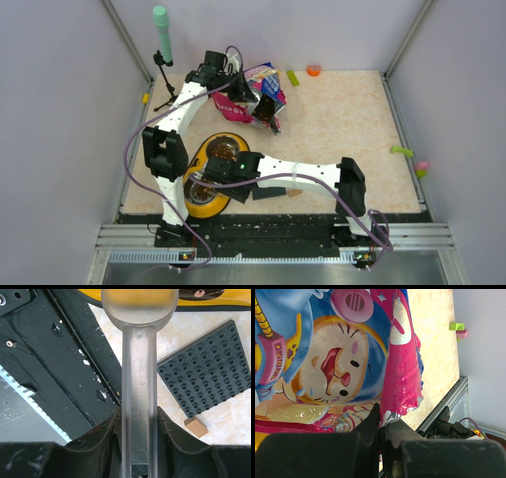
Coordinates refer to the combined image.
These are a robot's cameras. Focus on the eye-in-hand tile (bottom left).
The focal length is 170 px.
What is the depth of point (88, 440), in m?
0.074
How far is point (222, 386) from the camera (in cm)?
28.5
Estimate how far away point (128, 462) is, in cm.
11.0
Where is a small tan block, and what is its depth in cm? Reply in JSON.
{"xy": [195, 427], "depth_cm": 32.8}
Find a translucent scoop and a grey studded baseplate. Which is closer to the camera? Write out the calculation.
Translucent scoop: at (138, 379), depth ≈ 11.7 cm
Grey studded baseplate: at (207, 368), depth ≈ 26.5 cm
Compare the depths: 11.7 < 26.5
Closer: translucent scoop
